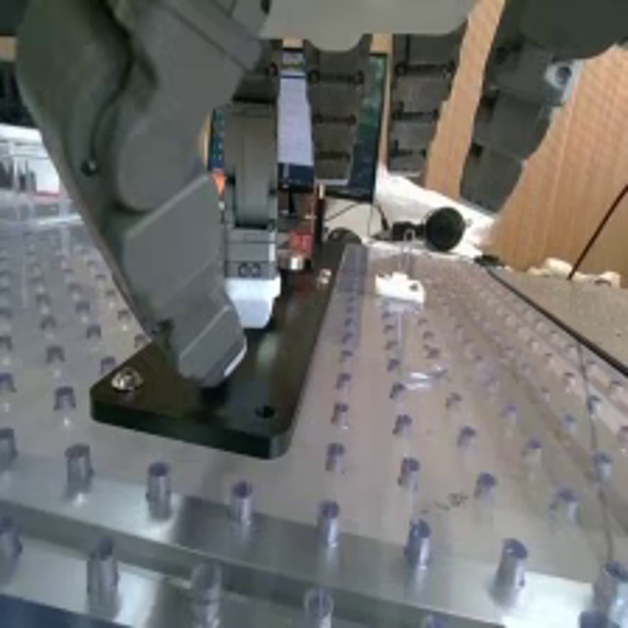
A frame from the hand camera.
The range from the camera to the black bar at 267,399 is 13.8 centimetres.
Of the spot at 116,447 and the spot at 466,433, the more remote from the camera is the spot at 466,433.
Looking through the camera, the spot at 517,228 is about 257.8 centimetres away.
The distance between the camera and the spot at 155,405 comes out to 12.6 centimetres.
The real-world distance between the spot at 606,234 and the spot at 517,228 is approximately 65.7 centimetres.
